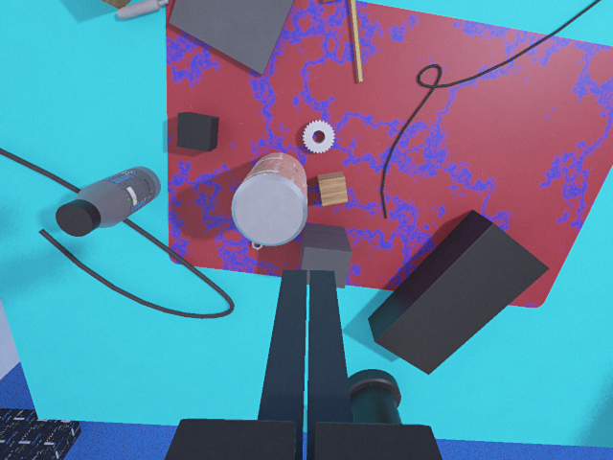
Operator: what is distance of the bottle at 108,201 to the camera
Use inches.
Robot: I'd say 11.8 inches.
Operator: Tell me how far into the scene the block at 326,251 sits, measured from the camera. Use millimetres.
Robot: Approximately 347 millimetres.
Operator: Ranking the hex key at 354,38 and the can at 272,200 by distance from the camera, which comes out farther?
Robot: The hex key is further.
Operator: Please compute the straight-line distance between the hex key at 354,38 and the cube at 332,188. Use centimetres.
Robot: Somewhere around 15.3 centimetres.
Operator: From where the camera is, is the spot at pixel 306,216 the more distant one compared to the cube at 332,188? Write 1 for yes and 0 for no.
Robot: 0
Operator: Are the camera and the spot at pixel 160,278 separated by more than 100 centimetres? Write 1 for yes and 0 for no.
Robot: 0
